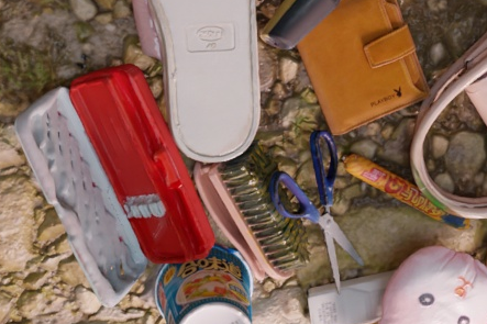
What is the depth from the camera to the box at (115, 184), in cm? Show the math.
Edges: (92, 71), (182, 263)
Real size across the line of sight ≈ 19.1 cm
Apparent size = sqrt((182 - 92)^2 + (263 - 71)^2) = 212 px
Focal length ≈ 1010 px
Depth = focal length * real size / apparent size = 1010 * 19.1 / 212 = 91.0 cm
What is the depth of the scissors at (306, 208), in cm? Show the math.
Edges: (310, 148), (341, 285)
Real size across the line of sight ≈ 13.7 cm
Apparent size = sqrt((341 - 310)^2 + (285 - 148)^2) = 140 px
Depth = focal length * real size / apparent size = 1010 * 13.7 / 140 = 98.8 cm
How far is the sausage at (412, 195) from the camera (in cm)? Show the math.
Edges: (343, 157), (466, 224)
Real size across the line of sight ≈ 14.2 cm
Apparent size = sqrt((466 - 343)^2 + (224 - 157)^2) = 140 px
Depth = focal length * real size / apparent size = 1010 * 14.2 / 140 = 102.4 cm
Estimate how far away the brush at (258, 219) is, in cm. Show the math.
Edges: (229, 161), (281, 279)
Real size across the line of sight ≈ 12.5 cm
Apparent size = sqrt((281 - 229)^2 + (279 - 161)^2) = 129 px
Depth = focal length * real size / apparent size = 1010 * 12.5 / 129 = 97.9 cm
